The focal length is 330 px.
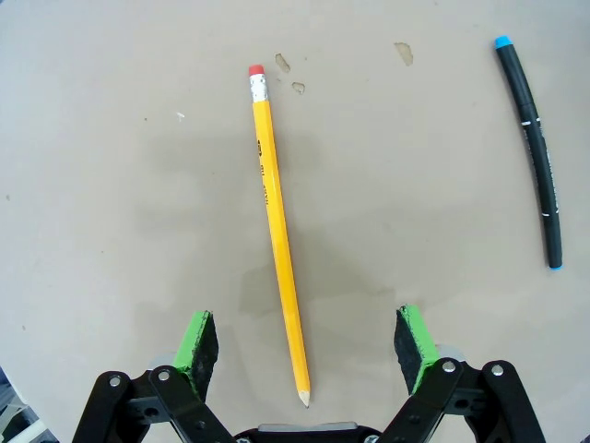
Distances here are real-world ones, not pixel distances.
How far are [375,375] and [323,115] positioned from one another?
141 millimetres

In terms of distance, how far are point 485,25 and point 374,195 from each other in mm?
113

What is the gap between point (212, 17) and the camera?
137 millimetres

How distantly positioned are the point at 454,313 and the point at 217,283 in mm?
128

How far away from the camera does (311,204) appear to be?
6.10 inches

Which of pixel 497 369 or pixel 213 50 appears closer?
pixel 497 369

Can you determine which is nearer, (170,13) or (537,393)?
(170,13)

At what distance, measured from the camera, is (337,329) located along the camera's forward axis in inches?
6.60

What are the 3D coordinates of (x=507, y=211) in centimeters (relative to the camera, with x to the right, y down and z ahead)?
(11.3, -0.8, 15.2)

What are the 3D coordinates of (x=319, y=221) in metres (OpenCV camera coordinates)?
(0.012, -0.002, 0.157)

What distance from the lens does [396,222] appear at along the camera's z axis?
6.12 inches

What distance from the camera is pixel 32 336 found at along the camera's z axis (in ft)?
0.59

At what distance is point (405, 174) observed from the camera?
151 mm

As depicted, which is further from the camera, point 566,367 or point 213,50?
point 566,367

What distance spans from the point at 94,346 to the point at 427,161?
0.724 feet

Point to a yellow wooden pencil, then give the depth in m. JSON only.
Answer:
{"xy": [275, 222], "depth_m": 0.151}

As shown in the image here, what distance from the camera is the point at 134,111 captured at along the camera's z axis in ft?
0.48

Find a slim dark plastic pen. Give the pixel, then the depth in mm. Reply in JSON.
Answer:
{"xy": [535, 157], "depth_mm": 140}

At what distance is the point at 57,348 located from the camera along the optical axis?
7.06 inches
